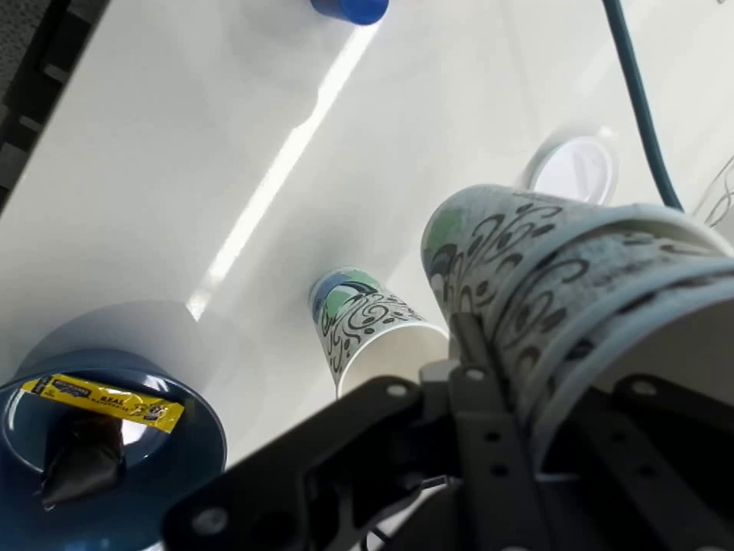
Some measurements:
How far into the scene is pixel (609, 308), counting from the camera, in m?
0.11 metres
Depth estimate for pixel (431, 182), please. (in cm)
45 centimetres
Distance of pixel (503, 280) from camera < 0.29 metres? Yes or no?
Yes
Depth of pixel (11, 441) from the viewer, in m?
0.41 metres
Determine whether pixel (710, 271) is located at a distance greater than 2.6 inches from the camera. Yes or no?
Yes
